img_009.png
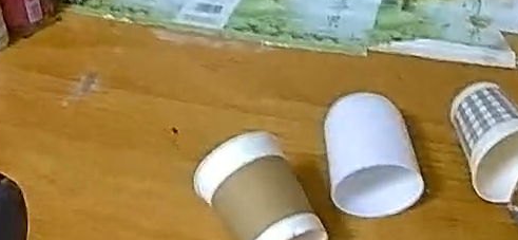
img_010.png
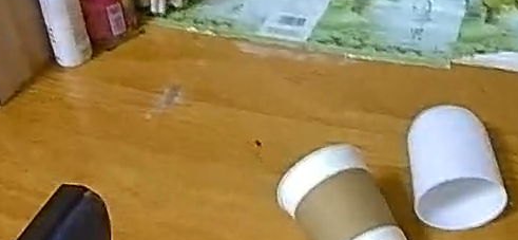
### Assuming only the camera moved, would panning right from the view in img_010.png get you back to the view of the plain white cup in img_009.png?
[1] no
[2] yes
[2] yes

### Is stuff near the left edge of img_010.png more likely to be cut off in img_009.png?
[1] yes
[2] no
[1] yes

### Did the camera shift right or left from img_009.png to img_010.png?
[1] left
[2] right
[1] left

